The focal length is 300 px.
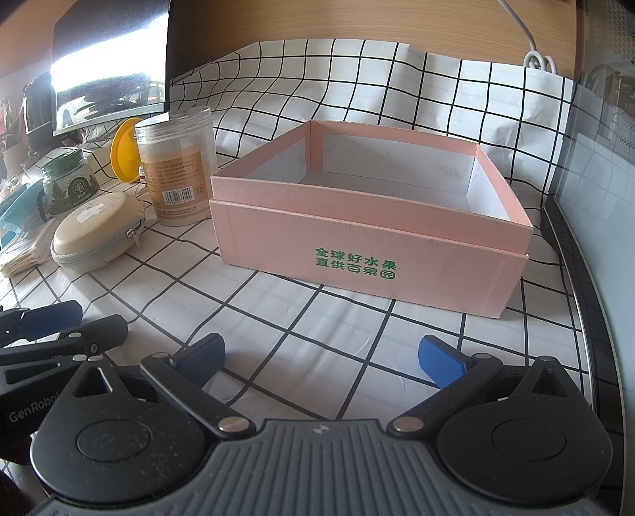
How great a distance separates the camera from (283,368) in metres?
0.146

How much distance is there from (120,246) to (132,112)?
373 millimetres

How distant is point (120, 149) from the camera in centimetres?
34.5

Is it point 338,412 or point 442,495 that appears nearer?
point 442,495

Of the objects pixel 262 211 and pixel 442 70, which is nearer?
pixel 262 211

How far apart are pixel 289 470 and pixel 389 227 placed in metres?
0.129

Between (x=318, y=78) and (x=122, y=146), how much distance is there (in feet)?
1.024

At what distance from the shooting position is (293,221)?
16.6 centimetres

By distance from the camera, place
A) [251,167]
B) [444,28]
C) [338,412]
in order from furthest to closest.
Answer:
1. [444,28]
2. [251,167]
3. [338,412]

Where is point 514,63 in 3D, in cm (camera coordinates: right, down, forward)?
(23.4, -25.0, 23.7)

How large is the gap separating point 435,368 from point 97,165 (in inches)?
22.17

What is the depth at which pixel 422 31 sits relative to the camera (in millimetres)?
273

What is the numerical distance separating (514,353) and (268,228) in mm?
170

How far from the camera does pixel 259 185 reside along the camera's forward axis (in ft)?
0.530

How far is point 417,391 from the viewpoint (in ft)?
0.441

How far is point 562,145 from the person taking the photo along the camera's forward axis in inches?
8.50

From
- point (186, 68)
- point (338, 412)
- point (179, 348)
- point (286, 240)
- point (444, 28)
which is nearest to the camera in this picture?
point (338, 412)

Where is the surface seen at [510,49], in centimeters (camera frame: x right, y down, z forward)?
(23.1, -26.8, 23.0)

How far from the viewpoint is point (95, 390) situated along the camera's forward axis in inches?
2.46

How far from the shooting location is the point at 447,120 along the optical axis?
1.039 feet

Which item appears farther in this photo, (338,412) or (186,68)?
(186,68)

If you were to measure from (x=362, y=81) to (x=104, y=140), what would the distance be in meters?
0.600

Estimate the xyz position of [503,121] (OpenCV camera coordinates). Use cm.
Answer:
(20.8, -16.8, 26.1)
